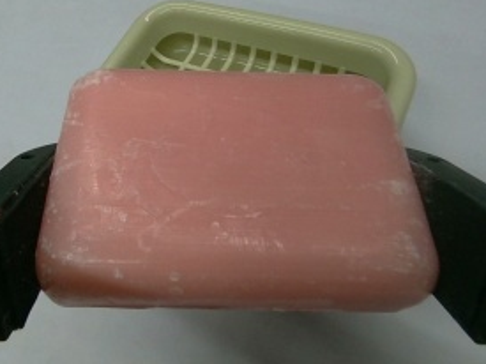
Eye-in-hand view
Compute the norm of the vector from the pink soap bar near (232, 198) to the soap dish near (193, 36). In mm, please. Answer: 130 mm
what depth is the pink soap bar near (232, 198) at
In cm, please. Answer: 6.9 cm
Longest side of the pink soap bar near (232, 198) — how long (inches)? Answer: 2.7 in
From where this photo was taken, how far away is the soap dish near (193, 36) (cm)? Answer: 18.2 cm
